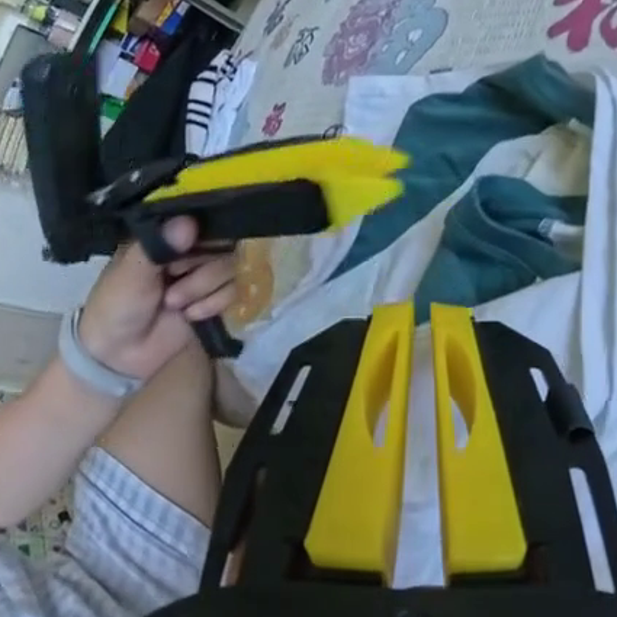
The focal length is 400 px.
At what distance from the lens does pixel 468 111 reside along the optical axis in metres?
0.263

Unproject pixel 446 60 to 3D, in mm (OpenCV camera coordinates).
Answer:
(106, -215, 295)

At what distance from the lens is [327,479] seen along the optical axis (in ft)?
0.233

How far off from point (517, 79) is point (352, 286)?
0.196 m

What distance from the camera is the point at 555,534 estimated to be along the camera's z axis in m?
0.051

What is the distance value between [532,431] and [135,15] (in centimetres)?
271.8

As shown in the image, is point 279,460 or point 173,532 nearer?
point 279,460

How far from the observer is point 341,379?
0.303 feet

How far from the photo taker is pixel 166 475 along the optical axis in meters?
0.448

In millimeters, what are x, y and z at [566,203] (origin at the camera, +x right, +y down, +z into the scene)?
(141, -61, 189)

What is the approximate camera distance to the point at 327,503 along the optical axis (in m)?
0.067

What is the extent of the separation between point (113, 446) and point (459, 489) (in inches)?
19.08

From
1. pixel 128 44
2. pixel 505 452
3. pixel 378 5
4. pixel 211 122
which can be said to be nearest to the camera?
pixel 505 452

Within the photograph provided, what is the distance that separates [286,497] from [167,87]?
2.323ft

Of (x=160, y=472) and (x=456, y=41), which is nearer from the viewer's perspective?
(x=456, y=41)

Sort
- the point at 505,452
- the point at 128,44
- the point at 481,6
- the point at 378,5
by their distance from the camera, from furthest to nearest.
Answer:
the point at 128,44, the point at 378,5, the point at 481,6, the point at 505,452

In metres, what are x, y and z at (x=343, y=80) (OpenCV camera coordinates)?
(0.027, -0.249, 0.406)

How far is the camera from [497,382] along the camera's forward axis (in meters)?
0.082

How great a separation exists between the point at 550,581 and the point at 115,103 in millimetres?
2846

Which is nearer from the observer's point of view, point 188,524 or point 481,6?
point 481,6

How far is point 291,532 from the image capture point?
0.064 m

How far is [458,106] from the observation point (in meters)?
0.270

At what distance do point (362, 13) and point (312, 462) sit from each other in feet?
1.704
